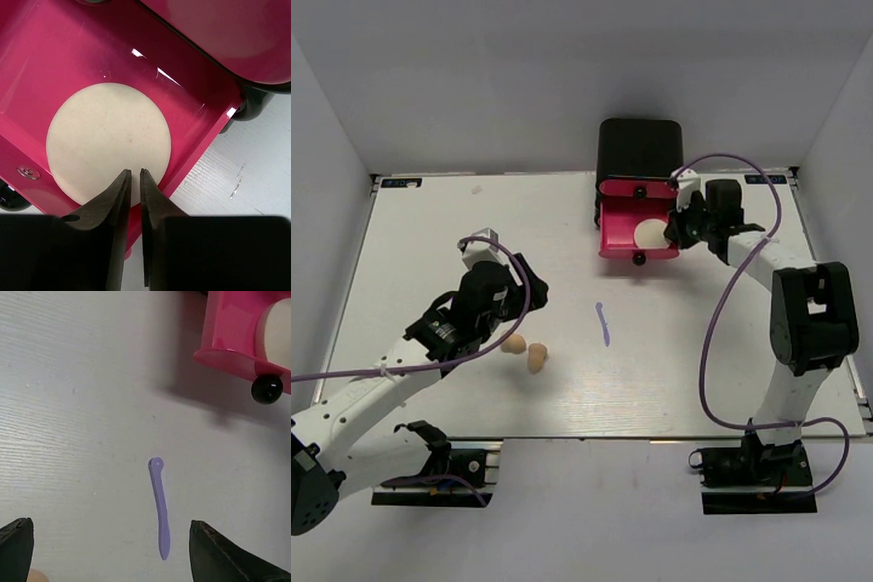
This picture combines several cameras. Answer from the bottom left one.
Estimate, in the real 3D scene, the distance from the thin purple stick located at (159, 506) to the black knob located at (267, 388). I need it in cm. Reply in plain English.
Approximately 15.9 cm.
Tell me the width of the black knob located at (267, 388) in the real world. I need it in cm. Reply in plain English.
I'd put it at 3.0 cm.
